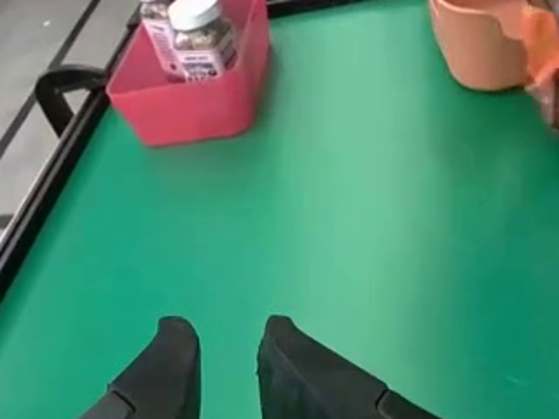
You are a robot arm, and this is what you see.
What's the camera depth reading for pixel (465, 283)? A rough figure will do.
15 inches
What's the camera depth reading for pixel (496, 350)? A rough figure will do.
13 inches
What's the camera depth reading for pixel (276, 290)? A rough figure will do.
16 inches
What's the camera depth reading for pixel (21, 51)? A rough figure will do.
123 inches
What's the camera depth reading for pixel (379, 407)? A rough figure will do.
3 inches
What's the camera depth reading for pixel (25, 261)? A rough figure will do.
19 inches
